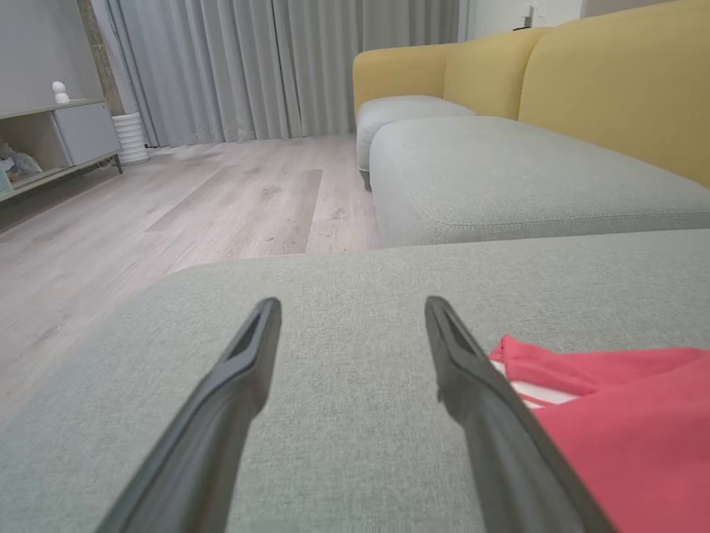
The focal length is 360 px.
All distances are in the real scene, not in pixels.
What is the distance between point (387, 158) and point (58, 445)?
3.292 ft

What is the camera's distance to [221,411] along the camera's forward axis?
67 millimetres

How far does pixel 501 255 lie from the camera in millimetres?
378

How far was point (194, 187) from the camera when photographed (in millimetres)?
2134

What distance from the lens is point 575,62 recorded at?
43.60 inches

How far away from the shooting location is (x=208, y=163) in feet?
8.797

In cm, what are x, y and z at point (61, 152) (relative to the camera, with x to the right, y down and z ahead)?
(-169.5, -65.9, 204.7)

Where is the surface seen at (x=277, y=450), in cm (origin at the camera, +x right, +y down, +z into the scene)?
(-4.2, 10.1, 19.2)

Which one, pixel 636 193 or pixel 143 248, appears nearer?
pixel 636 193

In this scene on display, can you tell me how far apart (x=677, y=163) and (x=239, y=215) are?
1502 mm

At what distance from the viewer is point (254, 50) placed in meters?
3.212

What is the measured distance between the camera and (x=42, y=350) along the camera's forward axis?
34.33 inches

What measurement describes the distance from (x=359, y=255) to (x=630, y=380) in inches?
10.90

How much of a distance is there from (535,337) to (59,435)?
324 millimetres

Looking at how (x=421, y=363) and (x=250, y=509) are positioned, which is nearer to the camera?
(x=250, y=509)

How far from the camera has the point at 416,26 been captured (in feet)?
10.564

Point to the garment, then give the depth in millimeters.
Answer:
(678, 414), 145 millimeters
